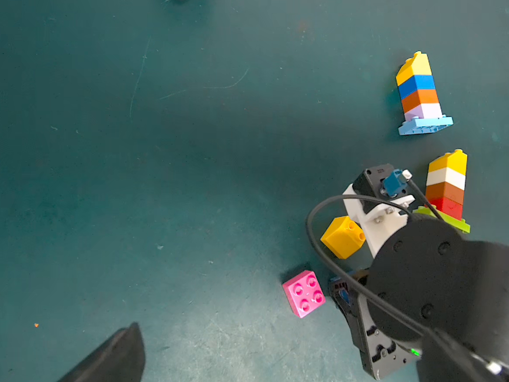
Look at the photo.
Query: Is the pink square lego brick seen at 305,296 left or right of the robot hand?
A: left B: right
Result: B
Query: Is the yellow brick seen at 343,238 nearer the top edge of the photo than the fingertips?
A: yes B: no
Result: A
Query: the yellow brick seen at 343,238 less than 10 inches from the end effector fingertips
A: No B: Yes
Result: B
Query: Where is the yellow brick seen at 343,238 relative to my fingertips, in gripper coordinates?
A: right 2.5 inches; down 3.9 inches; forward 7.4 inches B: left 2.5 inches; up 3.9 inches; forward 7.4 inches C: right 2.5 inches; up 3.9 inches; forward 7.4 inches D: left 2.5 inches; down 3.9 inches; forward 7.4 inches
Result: A
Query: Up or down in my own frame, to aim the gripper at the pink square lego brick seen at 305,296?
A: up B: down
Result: B
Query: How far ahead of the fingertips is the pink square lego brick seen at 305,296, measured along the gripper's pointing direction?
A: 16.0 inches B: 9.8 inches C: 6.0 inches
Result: C
